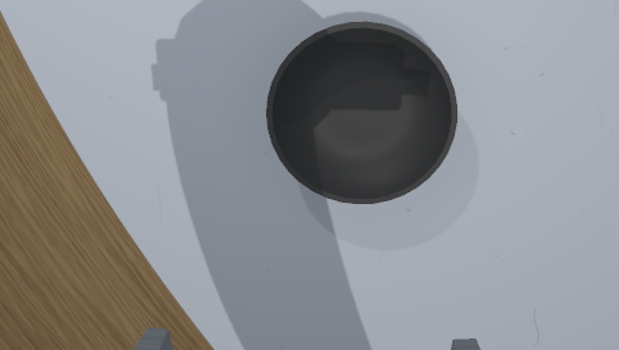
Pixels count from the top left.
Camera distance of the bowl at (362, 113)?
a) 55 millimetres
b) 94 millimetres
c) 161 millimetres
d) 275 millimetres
d
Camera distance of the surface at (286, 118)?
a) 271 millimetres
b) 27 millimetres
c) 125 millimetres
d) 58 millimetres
a
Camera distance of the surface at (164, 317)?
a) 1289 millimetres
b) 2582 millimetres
a
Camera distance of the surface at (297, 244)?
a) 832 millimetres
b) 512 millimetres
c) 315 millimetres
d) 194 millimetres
c
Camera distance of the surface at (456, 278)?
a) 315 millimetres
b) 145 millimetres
a
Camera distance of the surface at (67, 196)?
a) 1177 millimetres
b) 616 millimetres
a
